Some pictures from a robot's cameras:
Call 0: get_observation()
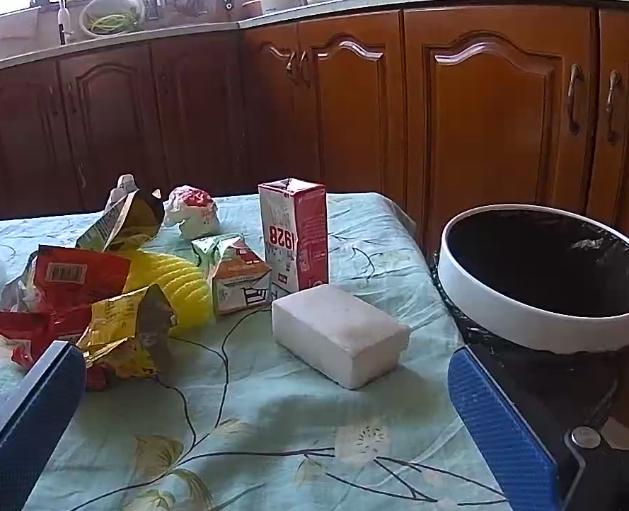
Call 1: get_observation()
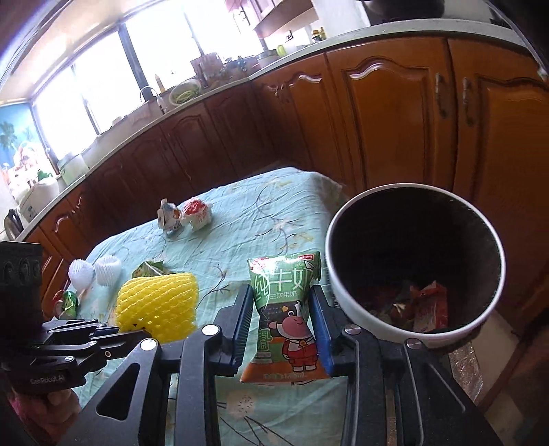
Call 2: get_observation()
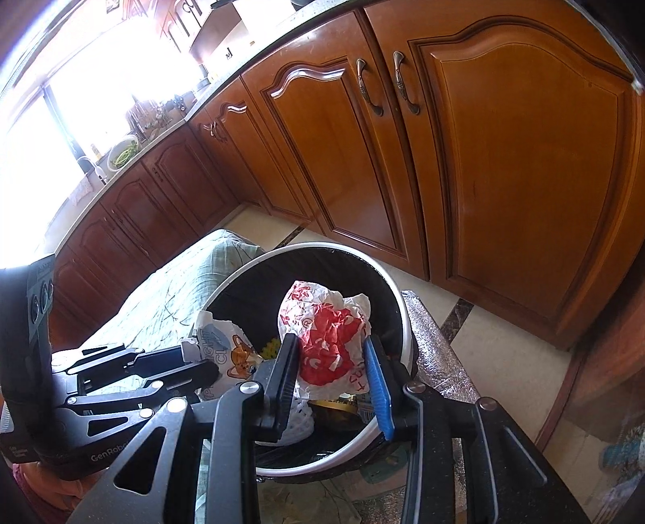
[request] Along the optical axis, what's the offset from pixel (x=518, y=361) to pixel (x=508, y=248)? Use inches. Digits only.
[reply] -3.2
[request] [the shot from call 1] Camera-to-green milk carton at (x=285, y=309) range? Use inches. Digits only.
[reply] 4.2
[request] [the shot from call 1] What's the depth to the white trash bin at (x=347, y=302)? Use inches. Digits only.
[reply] 6.2
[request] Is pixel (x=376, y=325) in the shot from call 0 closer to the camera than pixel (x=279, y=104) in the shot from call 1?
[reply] Yes
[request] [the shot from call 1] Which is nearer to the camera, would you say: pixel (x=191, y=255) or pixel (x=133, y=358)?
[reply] pixel (x=133, y=358)
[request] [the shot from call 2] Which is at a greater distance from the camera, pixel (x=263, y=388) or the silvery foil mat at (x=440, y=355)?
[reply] silvery foil mat at (x=440, y=355)
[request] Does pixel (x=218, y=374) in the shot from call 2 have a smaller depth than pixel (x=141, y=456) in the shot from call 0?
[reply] Yes
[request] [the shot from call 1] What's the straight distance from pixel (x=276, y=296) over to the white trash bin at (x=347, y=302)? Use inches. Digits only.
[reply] 3.0
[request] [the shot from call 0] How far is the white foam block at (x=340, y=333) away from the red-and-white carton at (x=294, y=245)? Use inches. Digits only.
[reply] 4.0
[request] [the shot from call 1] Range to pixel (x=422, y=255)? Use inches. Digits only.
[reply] 10.2
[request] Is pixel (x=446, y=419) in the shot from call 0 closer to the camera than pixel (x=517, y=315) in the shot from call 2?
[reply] Yes
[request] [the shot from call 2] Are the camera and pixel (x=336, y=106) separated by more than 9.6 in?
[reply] Yes
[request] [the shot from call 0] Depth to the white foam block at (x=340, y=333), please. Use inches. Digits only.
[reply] 9.7
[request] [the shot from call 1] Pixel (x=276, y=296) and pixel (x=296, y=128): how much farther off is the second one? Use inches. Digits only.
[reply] 37.5
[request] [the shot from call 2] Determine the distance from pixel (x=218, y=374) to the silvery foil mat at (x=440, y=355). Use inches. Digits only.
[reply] 14.4
